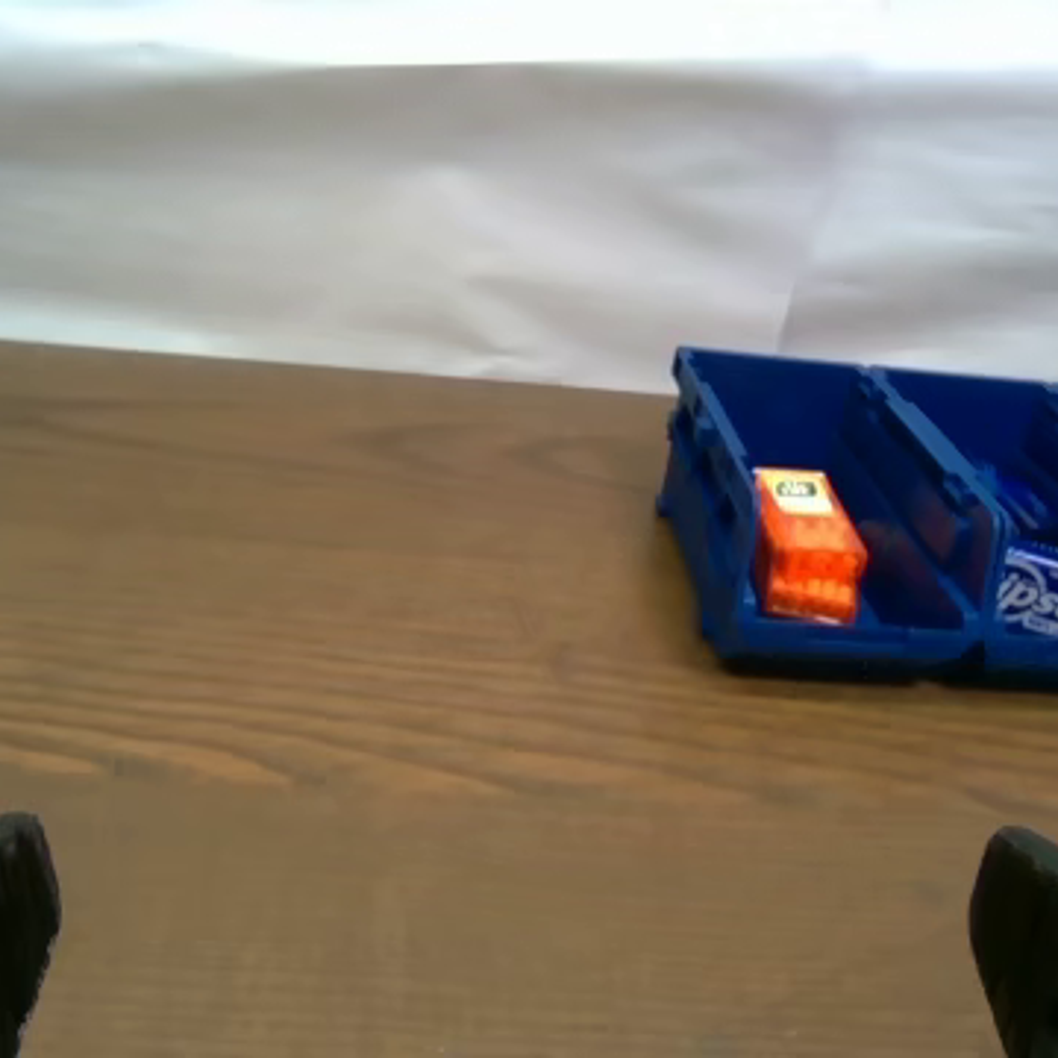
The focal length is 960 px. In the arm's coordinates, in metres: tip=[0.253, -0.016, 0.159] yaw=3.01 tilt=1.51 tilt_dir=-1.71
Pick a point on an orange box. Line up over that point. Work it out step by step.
Orange box: at (812, 553)
Spot straight below the gripper: below the picture
Offset right in the picture ≈ 0.131 m
Offset up in the picture ≈ 0.284 m
Picture right, in the arm's axes = (cos(yaw), sin(yaw)) = (cos(3.01), sin(3.01)) = (-0.991, 0.131)
Picture up, in the arm's axes = (-sin(yaw), cos(yaw)) = (-0.131, -0.991)
Move = offset right * picture right + offset up * picture up = 0.131 * (-0.991, 0.131) + 0.284 * (-0.131, -0.991) = (-0.167, -0.264) m
Target = tip + move = (0.253, -0.016) + (-0.167, -0.264) = (0.086, -0.280) m
Length of the move = sqrt((-0.167)^2 + (-0.264)^2) = 0.312 m
Lined up before the move (within 0.02 m)? 0.312 >= 0.02, so no
